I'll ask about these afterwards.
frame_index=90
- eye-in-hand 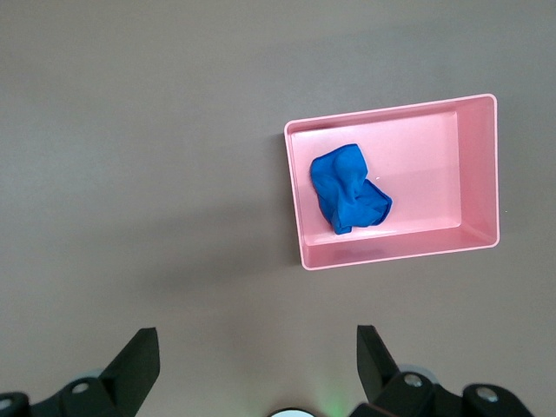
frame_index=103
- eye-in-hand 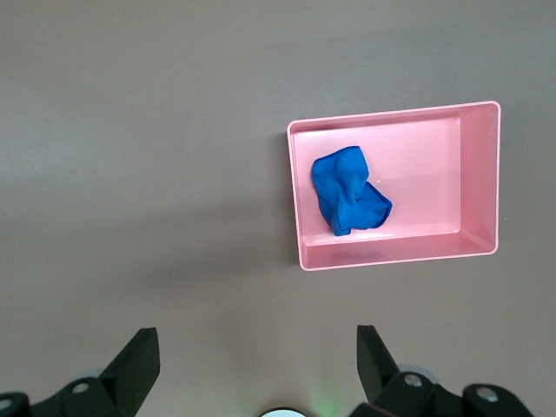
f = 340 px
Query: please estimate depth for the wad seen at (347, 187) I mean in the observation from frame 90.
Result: 0.558 metres
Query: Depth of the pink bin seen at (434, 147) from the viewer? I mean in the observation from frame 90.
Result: 0.603 metres
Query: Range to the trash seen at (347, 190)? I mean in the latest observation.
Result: 0.555 metres
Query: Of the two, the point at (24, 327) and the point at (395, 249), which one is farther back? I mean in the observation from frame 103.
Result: The point at (24, 327)
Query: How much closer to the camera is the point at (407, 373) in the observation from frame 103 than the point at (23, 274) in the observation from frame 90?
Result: 0.557 metres
